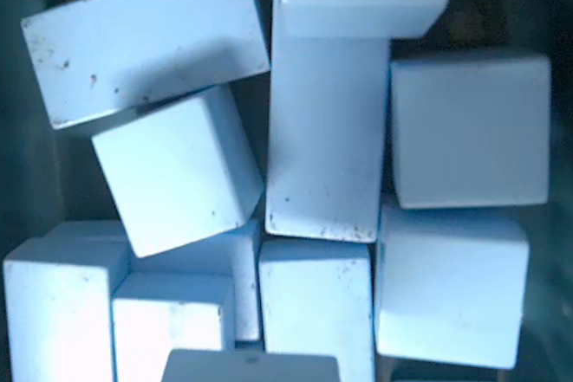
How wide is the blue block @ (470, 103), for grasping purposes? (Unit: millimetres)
~32 mm
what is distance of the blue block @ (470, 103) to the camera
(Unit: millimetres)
~123 mm
